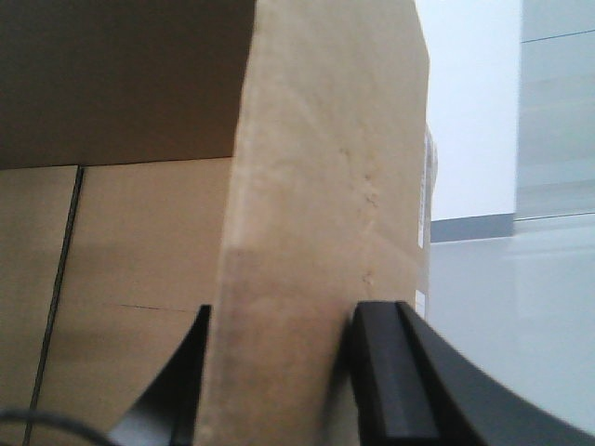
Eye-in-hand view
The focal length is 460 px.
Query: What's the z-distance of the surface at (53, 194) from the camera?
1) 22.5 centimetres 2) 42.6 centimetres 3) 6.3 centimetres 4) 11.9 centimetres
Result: 2
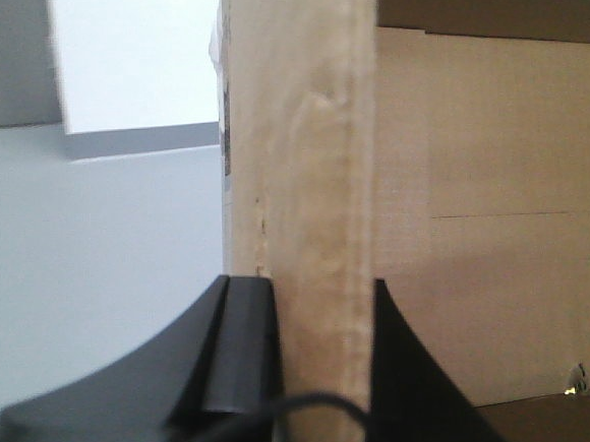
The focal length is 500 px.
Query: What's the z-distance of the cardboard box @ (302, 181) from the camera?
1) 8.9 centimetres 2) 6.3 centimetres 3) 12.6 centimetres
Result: 1
